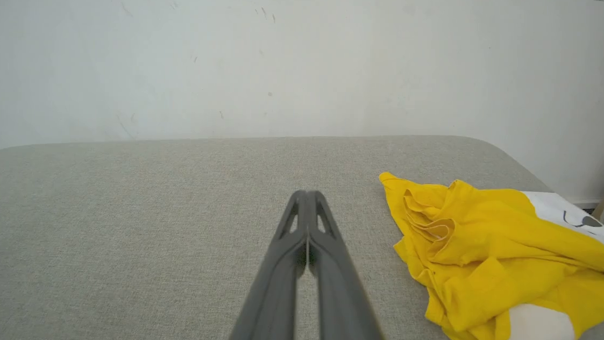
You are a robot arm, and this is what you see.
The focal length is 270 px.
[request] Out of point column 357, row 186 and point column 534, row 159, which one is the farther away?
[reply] point column 534, row 159
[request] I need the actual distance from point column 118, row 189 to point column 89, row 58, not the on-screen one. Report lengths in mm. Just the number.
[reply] 431
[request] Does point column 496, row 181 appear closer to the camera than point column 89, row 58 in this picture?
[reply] Yes.
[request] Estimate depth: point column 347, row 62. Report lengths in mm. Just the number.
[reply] 558
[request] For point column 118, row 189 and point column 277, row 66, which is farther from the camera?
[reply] point column 277, row 66
